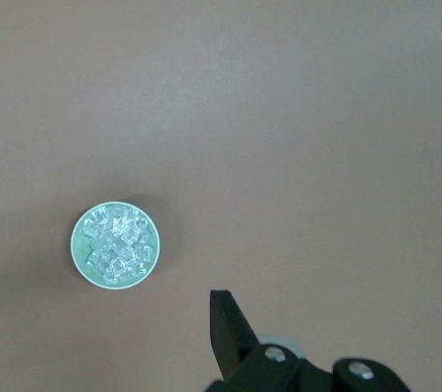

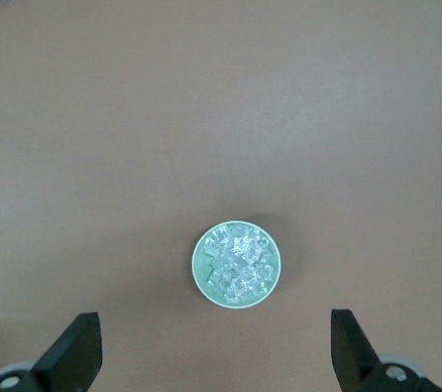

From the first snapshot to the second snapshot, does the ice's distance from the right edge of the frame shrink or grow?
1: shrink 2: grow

1

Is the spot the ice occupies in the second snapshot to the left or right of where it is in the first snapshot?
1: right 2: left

1

